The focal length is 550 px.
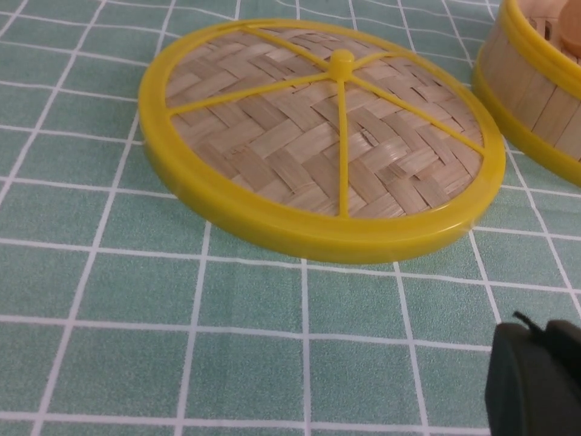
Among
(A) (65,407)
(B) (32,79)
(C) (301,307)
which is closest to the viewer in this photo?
(A) (65,407)

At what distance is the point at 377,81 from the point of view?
1.114ft

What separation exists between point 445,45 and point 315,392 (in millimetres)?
352

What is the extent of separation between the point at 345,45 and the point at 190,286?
8.27 inches

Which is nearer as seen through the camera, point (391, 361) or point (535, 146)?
point (391, 361)

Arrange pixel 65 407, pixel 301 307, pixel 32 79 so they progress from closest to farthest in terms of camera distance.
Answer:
1. pixel 65 407
2. pixel 301 307
3. pixel 32 79

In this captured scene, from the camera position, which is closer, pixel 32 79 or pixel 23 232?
pixel 23 232

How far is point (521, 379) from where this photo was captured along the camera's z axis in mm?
91

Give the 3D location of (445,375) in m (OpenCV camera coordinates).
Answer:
(0.067, 0.068, 0.233)

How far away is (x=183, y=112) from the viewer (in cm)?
30.0

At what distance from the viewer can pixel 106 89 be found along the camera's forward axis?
0.338m

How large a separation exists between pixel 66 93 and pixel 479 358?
0.882 ft

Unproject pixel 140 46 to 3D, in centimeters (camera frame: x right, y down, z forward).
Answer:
(-10.1, -11.5, 37.9)

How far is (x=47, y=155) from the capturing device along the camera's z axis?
28.9cm

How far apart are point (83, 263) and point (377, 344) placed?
0.134 meters

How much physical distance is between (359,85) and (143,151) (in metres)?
0.132

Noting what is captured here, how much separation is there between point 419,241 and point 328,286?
0.052 m

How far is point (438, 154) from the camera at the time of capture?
0.310 meters

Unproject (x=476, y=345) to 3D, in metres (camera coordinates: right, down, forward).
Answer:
(0.086, 0.059, 0.247)

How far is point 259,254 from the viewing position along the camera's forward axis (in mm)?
265

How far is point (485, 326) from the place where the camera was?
0.840 feet

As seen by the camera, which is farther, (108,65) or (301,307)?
(108,65)

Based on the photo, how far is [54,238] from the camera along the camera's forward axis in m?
0.253
